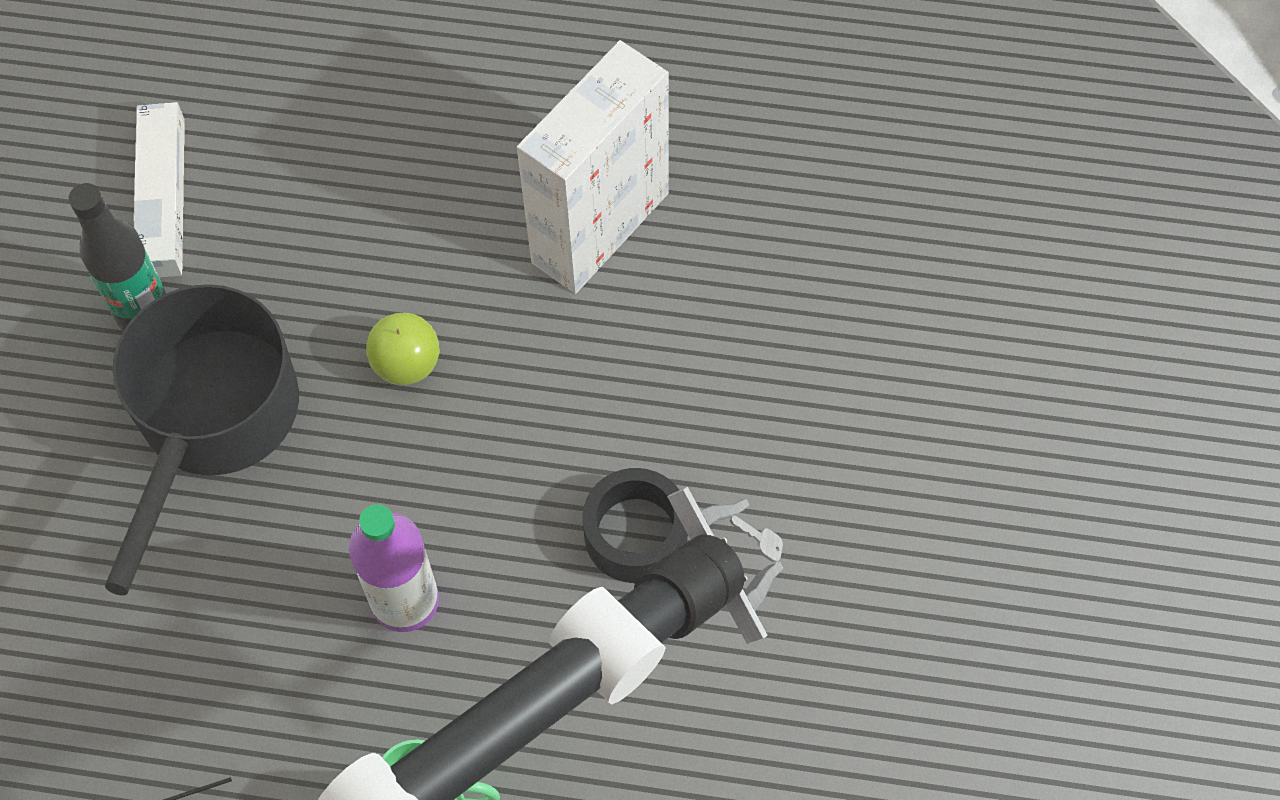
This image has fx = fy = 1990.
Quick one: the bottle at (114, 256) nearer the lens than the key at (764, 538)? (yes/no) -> no
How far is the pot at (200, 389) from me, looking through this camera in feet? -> 6.7 feet
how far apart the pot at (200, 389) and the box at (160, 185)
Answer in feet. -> 0.8 feet
